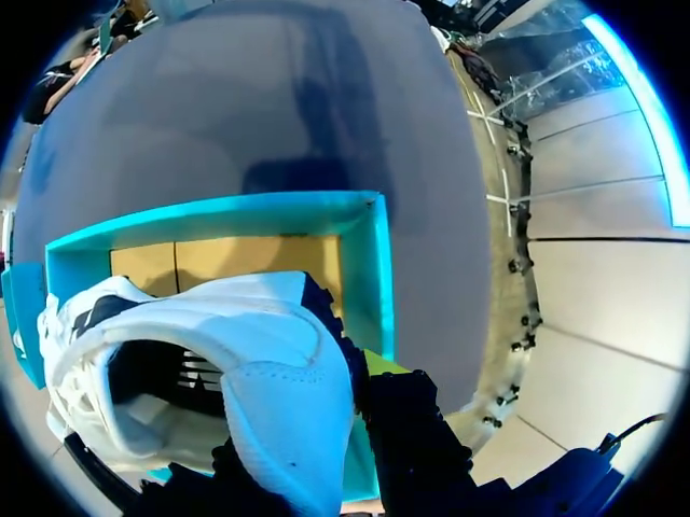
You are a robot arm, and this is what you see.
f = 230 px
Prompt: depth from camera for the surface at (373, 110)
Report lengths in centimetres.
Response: 26.8 centimetres

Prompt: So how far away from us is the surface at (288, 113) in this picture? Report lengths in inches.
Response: 9.9 inches

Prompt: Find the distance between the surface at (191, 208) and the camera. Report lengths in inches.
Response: 4.5 inches

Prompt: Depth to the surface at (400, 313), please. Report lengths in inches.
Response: 11.2 inches

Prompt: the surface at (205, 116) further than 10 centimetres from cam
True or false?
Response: true

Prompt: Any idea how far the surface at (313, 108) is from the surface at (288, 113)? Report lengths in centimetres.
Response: 3.4 centimetres

